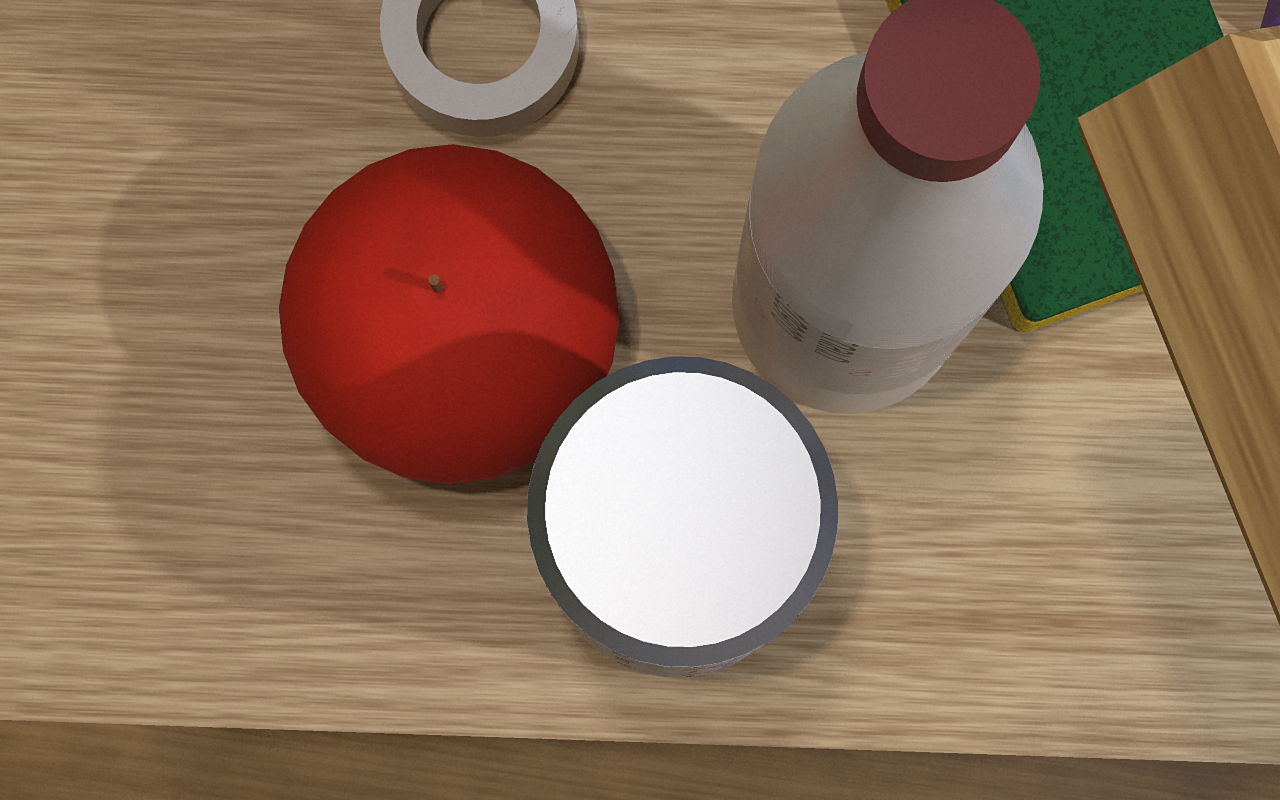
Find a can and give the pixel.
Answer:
[682, 514]

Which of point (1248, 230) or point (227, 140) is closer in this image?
point (1248, 230)

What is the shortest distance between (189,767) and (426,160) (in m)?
0.855

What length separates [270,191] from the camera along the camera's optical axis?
668 millimetres

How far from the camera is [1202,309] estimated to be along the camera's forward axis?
0.264 metres

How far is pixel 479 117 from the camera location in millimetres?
651

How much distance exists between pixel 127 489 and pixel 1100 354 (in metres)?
0.255

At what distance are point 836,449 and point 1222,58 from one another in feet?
1.330

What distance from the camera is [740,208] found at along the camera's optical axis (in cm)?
66.8

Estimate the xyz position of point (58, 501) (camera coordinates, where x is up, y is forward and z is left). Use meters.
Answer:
(-0.026, 0.658, 0.150)

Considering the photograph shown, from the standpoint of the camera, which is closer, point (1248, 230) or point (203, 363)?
point (1248, 230)

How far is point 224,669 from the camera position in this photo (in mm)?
653

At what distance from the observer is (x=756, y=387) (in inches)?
21.25

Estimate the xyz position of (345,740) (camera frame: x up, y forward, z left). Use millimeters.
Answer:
(-187, 1398, 162)

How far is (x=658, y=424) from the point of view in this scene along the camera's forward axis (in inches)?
21.16

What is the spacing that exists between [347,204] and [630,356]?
0.097 metres

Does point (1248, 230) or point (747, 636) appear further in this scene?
point (747, 636)

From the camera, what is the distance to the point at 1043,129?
64.5cm
